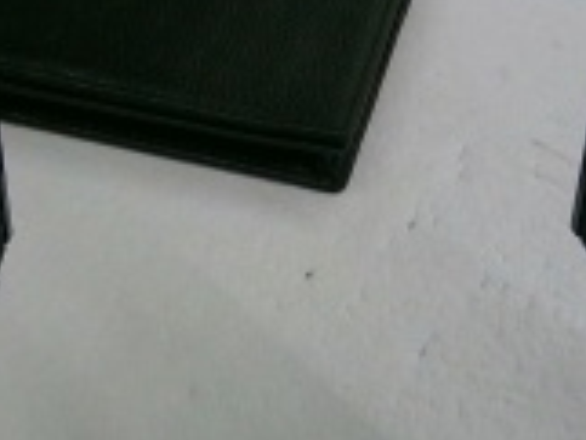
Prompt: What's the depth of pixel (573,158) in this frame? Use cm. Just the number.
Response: 19.9

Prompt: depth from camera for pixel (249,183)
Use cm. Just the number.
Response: 19.3

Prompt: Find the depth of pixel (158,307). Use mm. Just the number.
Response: 169

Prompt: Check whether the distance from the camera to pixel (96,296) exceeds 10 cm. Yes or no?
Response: Yes

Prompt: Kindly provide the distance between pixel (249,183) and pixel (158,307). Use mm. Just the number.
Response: 40

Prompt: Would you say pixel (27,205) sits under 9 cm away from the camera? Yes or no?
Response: No

